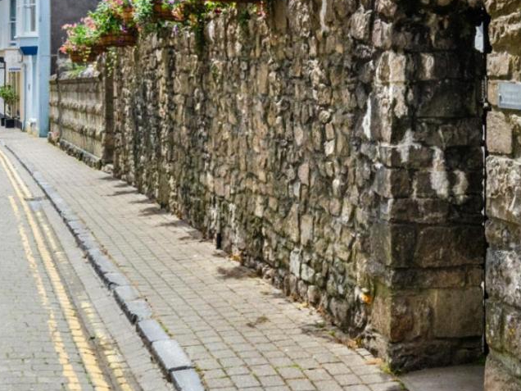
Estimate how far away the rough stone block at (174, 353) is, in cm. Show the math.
Edges: (160, 340), (181, 369)
Physical size: about 26.6 cm
Size in the image = sqrt((181 - 160)^2 + (369 - 340)^2) = 36 px
Focal length: about 930 px
Distance from the camera = focal length * physical size / size in the image = 930 * 26.6 / 36 = 687.2 cm
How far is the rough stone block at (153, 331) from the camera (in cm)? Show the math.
Edges: (143, 316), (162, 342)
Physical size: about 26.7 cm
Size in the image = sqrt((162 - 143)^2 + (342 - 316)^2) = 32 px
Distance from the camera = focal length * physical size / size in the image = 930 * 26.7 / 32 = 776.0 cm
